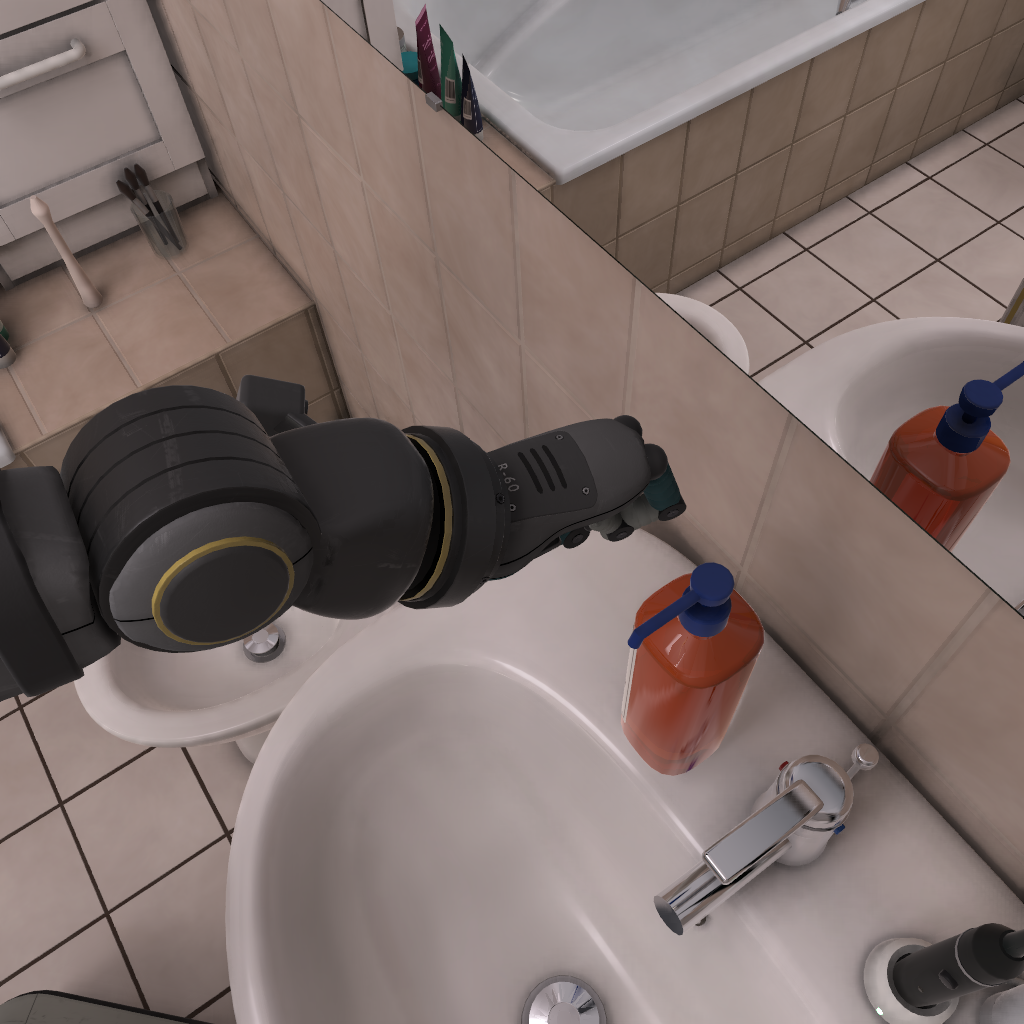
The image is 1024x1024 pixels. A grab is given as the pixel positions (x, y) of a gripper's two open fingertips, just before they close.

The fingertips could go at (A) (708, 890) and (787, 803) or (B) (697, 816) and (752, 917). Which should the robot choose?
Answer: B

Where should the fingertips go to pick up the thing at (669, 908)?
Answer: [[733, 807], [778, 875]]

